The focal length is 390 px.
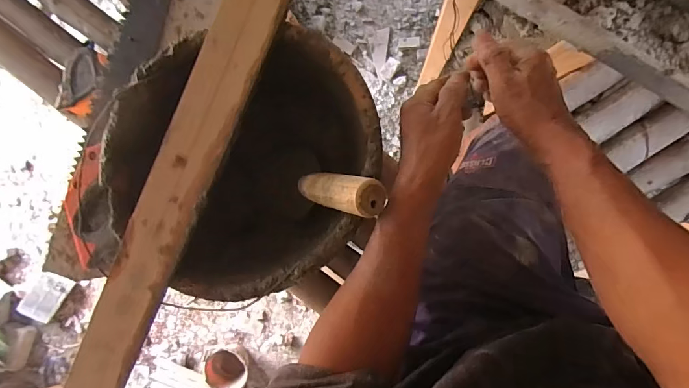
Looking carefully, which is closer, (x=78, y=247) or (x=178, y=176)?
(x=178, y=176)

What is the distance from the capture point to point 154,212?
0.381 metres

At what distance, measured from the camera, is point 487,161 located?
19.15 inches

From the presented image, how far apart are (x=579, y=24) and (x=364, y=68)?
1998 millimetres

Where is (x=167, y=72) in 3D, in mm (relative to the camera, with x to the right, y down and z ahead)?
(-172, -118, 378)

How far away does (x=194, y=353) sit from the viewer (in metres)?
2.427

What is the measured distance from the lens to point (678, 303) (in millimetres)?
244

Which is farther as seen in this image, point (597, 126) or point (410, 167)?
point (597, 126)

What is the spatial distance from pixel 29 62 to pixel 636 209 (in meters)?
0.815

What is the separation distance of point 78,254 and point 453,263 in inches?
18.68

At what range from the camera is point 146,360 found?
243.7 cm

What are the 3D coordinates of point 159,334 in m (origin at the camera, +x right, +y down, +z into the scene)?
(-1.162, 0.884, 2.450)

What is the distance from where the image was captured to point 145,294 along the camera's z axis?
390 millimetres

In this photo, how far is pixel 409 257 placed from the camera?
0.340m

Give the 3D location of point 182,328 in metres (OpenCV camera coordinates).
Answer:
(-1.014, 0.843, 2.436)

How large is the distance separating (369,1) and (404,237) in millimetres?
2162

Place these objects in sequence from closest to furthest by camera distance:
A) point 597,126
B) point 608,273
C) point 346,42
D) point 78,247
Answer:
point 608,273, point 78,247, point 597,126, point 346,42

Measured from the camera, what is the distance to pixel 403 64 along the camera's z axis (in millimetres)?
2193

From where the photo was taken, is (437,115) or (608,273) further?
(437,115)

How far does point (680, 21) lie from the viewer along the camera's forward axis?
1.134 feet

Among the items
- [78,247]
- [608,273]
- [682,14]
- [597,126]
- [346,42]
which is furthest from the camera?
[346,42]

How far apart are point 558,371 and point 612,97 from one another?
0.421m

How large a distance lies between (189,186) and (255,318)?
2.204 m
